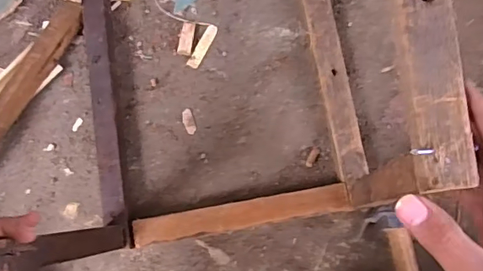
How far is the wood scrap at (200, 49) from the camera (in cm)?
60.5
